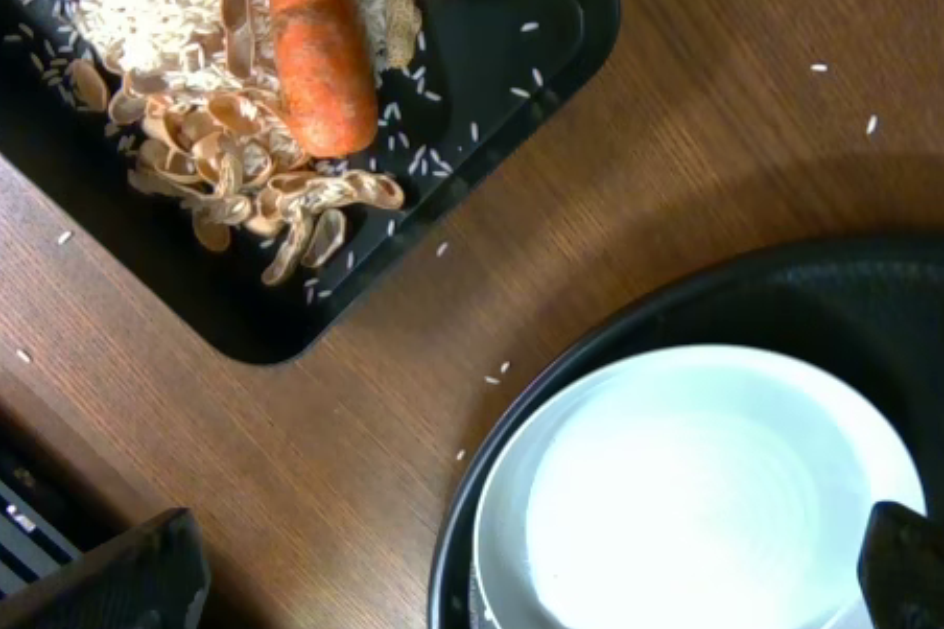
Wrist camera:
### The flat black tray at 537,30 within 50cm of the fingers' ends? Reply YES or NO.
YES

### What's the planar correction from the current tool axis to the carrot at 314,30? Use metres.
Left: 0.072m, up: 0.055m

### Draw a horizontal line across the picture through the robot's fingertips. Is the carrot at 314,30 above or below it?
Above

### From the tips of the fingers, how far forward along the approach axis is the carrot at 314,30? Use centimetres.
16.2cm

